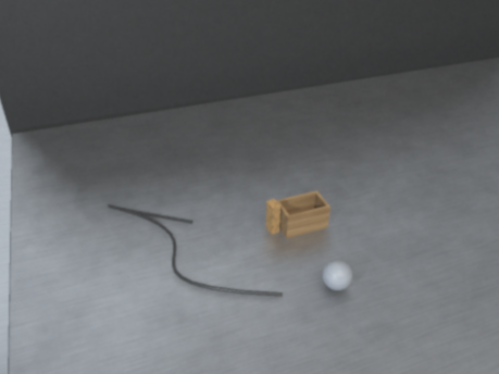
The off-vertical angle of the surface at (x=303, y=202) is 0°.
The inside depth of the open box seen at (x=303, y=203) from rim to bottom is 3.7 centimeters.
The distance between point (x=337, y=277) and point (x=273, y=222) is 14.4 centimeters.
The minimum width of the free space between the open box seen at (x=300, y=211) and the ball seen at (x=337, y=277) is 9.2 centimeters.
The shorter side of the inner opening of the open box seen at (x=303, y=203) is 3.6 centimeters.
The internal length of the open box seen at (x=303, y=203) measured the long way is 6.4 centimeters.
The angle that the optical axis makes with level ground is 36°.
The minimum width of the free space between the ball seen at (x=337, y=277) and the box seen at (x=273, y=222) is 11.3 centimeters.
